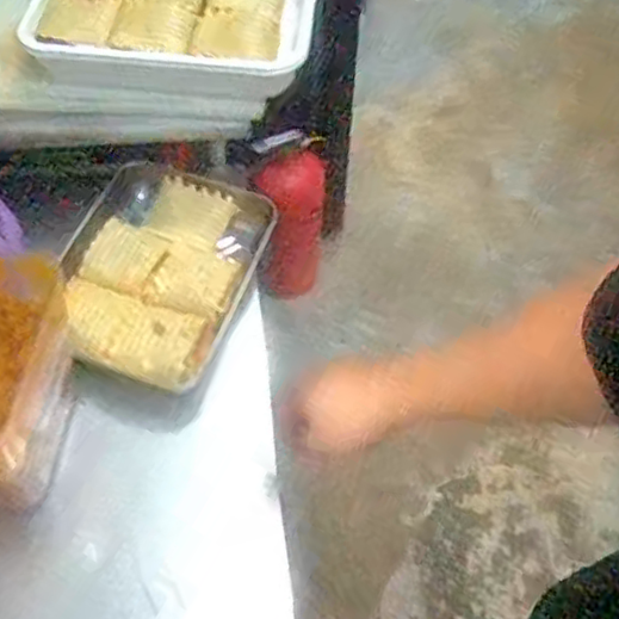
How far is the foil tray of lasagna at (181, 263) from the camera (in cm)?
82.1
